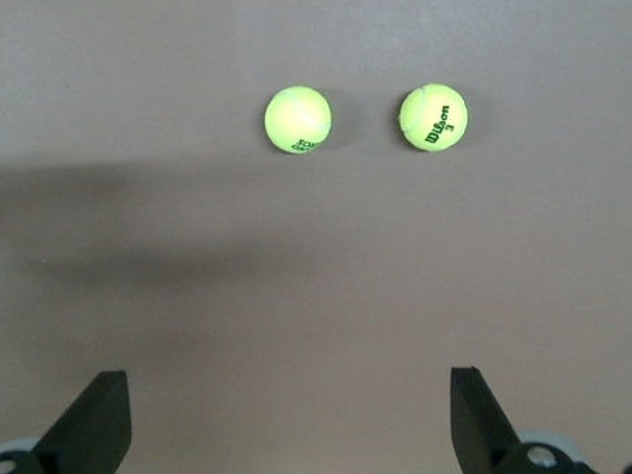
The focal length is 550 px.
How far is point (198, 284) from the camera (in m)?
0.62
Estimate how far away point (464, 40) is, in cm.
57.5
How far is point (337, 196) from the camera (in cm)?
60.6
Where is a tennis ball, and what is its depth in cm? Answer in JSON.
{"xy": [299, 117], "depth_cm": 53.1}
